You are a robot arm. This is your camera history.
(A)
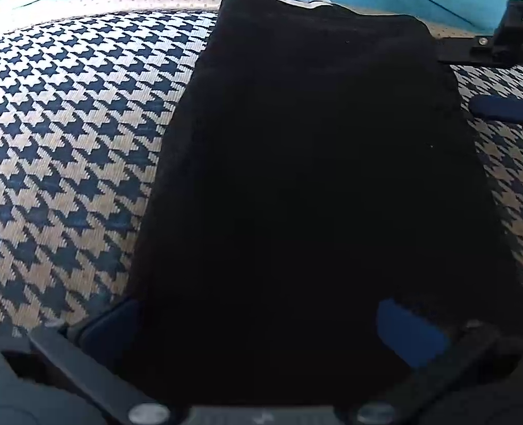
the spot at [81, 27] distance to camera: 29.7 cm
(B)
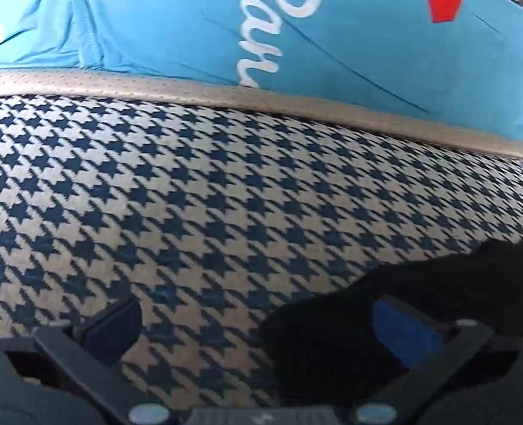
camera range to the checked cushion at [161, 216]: 21.8 cm
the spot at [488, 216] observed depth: 29.0 cm
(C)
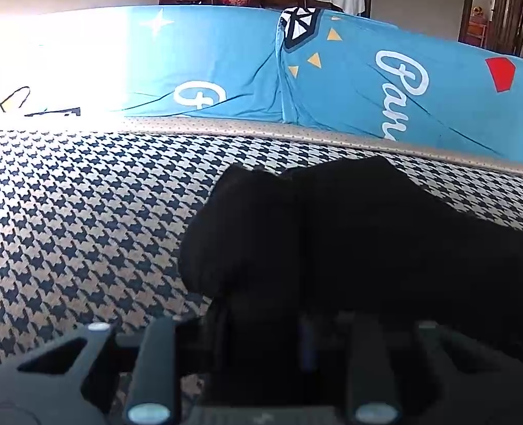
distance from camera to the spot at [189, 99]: 51.4 cm
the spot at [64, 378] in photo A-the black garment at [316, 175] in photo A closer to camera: the spot at [64, 378] in photo A
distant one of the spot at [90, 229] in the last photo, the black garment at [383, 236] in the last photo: the spot at [90, 229] in the last photo
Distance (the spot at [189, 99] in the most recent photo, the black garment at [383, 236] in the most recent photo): 41.6 cm
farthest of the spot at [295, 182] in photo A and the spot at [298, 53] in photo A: the spot at [298, 53] in photo A
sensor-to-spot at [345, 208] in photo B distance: 25.4 cm
